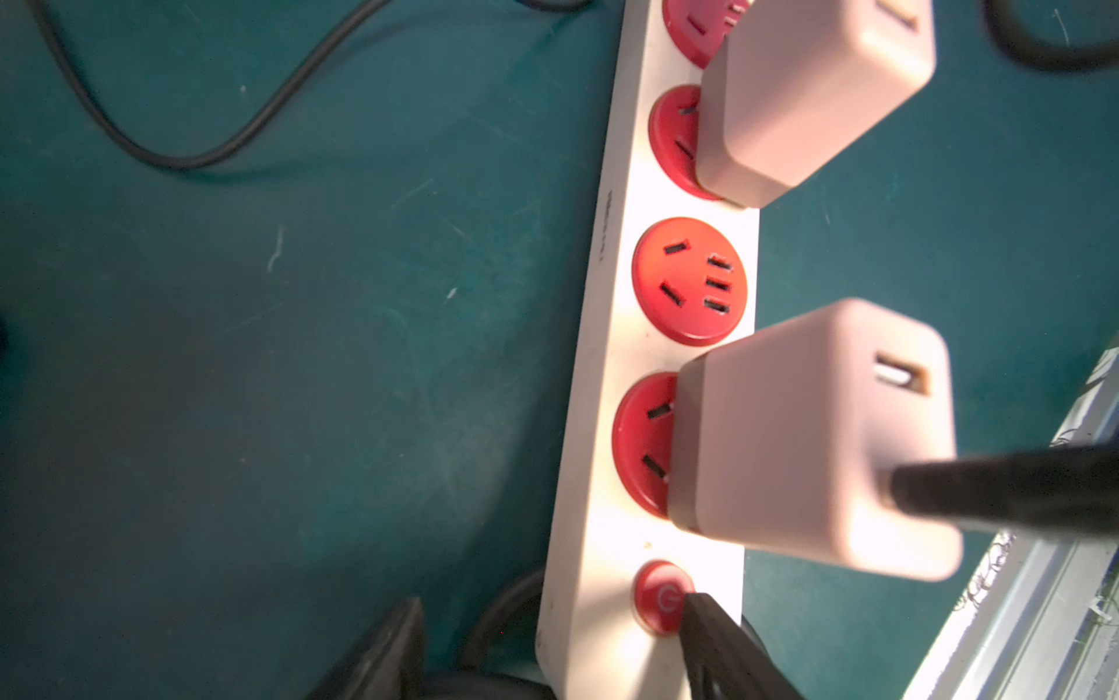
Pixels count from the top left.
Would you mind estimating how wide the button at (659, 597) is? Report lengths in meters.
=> I'd estimate 0.013 m.
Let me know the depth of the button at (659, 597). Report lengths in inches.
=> It's about 3.6 in away.
